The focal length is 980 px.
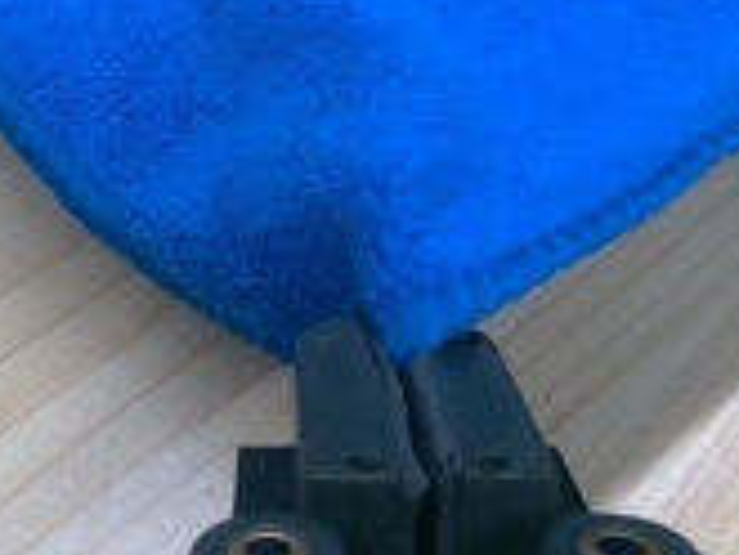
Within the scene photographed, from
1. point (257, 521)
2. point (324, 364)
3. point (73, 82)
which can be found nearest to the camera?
point (257, 521)

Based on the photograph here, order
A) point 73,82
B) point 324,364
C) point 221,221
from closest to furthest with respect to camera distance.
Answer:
point 324,364 → point 221,221 → point 73,82

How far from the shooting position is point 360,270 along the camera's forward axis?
0.120 meters

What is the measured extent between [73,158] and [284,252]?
46 mm

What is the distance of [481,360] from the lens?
0.329 feet

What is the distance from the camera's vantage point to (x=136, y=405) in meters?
0.146

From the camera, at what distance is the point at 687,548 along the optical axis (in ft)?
0.239

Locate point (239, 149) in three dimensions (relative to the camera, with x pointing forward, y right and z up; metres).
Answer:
(0.152, -0.020, 0.020)

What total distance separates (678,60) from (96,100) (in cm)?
9.7

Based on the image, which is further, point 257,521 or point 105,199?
point 105,199

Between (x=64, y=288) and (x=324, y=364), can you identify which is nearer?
(x=324, y=364)

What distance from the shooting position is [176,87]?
159mm

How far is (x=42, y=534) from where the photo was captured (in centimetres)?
13.4

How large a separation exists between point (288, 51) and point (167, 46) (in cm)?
2.1

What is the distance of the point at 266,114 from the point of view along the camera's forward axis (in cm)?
15.5

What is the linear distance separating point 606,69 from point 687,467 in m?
0.066

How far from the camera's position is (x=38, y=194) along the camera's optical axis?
167mm

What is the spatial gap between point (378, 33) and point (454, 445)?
0.317ft

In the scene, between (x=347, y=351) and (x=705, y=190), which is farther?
(x=705, y=190)

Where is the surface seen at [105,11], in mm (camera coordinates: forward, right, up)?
(164, -45, 45)

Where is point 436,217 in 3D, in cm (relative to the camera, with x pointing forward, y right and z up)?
(12.8, 0.8, 0.8)

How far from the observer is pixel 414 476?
0.081 metres
